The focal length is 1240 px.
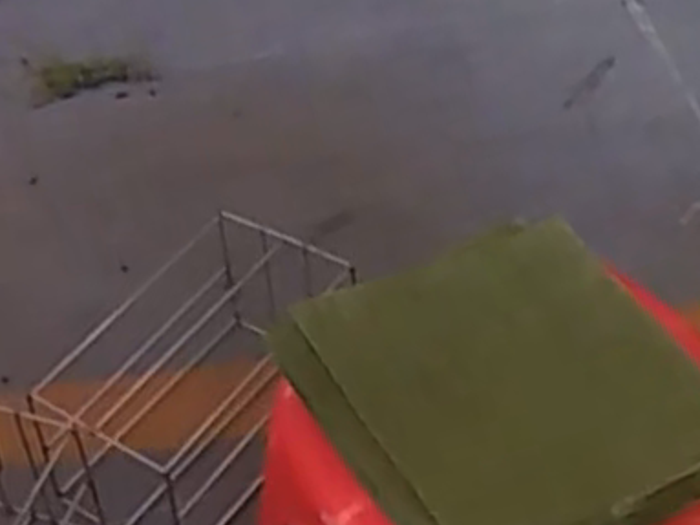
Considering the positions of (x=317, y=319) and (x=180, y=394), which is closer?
(x=317, y=319)

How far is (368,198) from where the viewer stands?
1.304 metres

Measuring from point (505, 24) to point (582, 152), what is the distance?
0.249 m

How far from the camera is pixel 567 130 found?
134.6 centimetres

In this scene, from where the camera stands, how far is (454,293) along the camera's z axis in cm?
72.8

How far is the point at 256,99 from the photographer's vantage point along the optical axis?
4.785 feet

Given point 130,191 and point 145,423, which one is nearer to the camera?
point 145,423

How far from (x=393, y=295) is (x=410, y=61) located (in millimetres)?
805

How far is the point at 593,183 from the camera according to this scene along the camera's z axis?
1.300m

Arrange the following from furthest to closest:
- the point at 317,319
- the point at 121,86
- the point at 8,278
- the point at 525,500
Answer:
the point at 121,86
the point at 8,278
the point at 317,319
the point at 525,500

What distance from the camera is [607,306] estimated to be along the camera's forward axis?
0.715m

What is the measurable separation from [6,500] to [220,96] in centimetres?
61.9

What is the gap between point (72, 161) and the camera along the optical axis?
4.353 feet

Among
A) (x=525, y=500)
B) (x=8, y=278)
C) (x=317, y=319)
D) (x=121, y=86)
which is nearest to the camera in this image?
(x=525, y=500)

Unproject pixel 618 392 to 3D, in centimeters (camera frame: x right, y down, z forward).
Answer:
(14.3, 7.0, 67.0)

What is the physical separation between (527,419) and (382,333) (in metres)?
0.098

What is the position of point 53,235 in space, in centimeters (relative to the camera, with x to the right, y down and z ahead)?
(-31.1, -2.9, 129.5)

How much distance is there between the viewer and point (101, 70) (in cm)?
144.1

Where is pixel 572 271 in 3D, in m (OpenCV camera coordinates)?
(0.130, 0.006, 0.736)

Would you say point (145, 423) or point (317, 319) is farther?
point (145, 423)

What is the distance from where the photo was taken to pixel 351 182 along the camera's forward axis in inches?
52.22

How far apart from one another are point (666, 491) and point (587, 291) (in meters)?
0.130

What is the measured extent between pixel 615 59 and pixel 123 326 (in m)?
0.681
